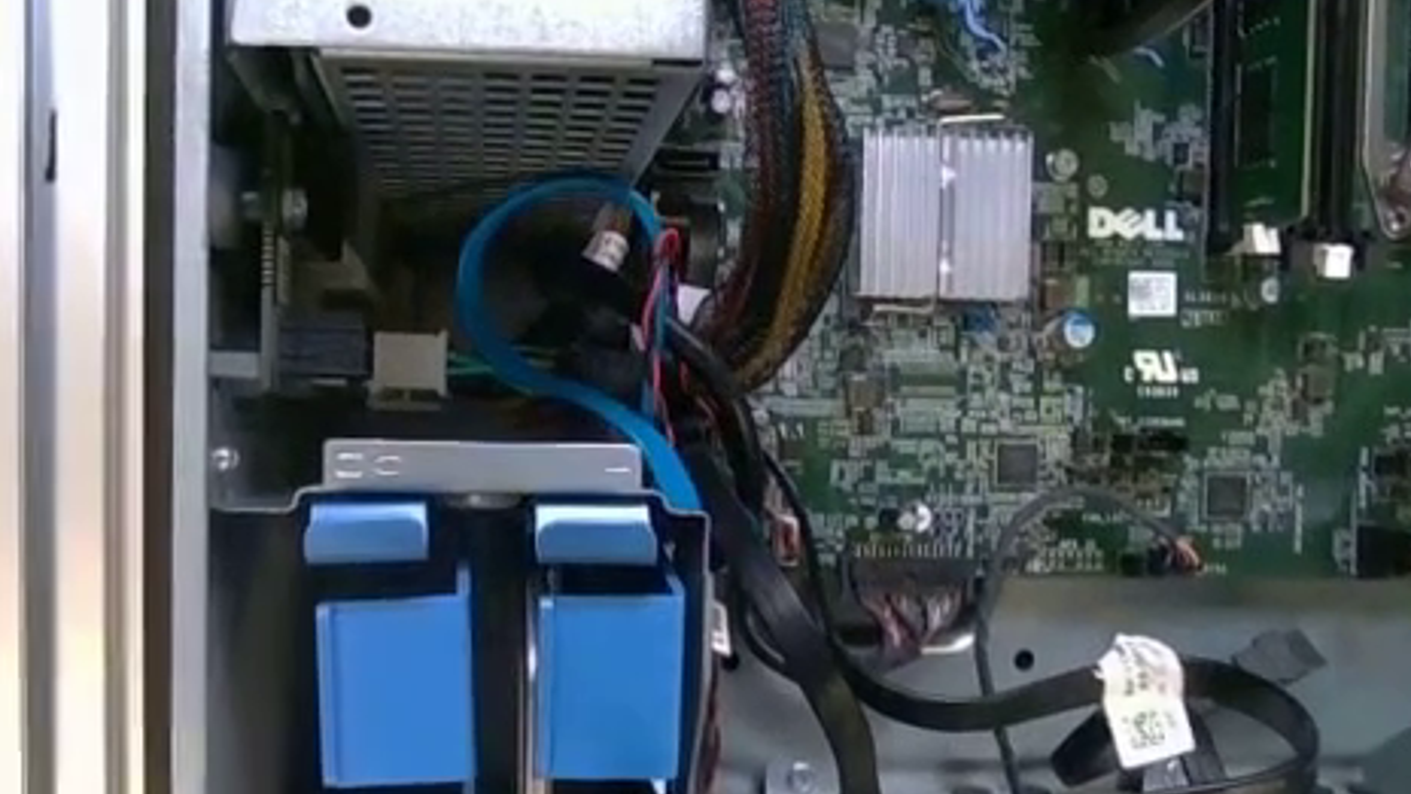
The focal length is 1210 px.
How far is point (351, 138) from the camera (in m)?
0.194
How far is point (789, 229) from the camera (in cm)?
22.8
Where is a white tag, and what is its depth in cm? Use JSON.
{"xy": [1141, 673], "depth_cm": 20.0}
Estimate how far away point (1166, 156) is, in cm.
30.9
